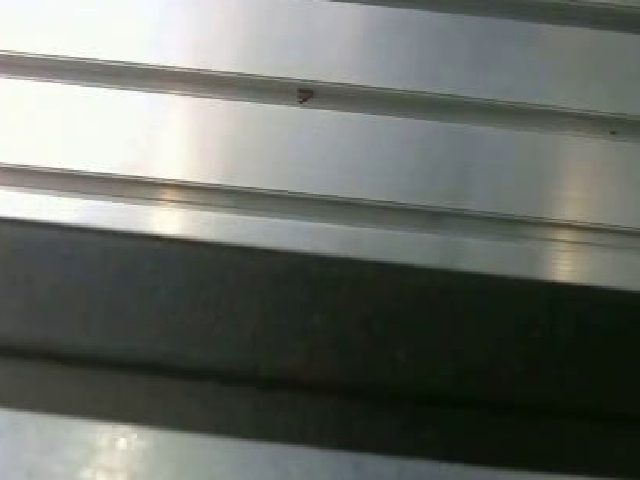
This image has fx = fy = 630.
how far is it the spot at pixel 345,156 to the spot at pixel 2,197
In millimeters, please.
122 millimeters.
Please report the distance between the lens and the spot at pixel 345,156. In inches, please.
8.7 inches.
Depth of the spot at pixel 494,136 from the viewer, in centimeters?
22.2 centimeters.
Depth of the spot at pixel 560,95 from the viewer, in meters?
0.224 meters.
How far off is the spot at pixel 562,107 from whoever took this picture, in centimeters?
22.2 centimeters.
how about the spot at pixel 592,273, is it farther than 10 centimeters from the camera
Yes.
